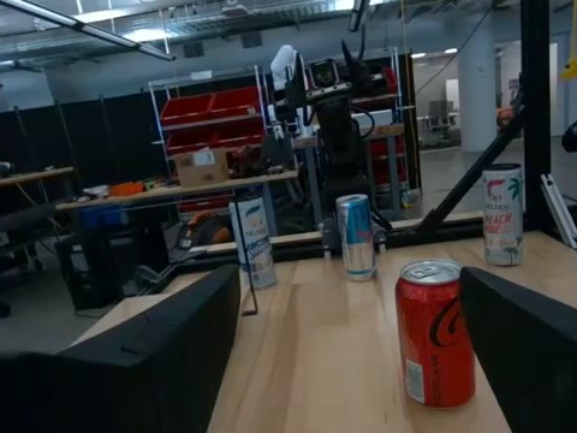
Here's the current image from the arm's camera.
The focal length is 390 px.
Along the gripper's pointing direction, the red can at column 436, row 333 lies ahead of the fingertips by 168 mm.
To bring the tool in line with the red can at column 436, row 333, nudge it right.
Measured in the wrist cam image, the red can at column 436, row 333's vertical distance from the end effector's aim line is 138 mm down.
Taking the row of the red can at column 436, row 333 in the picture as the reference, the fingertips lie above it.
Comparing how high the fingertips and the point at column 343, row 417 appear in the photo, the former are higher.
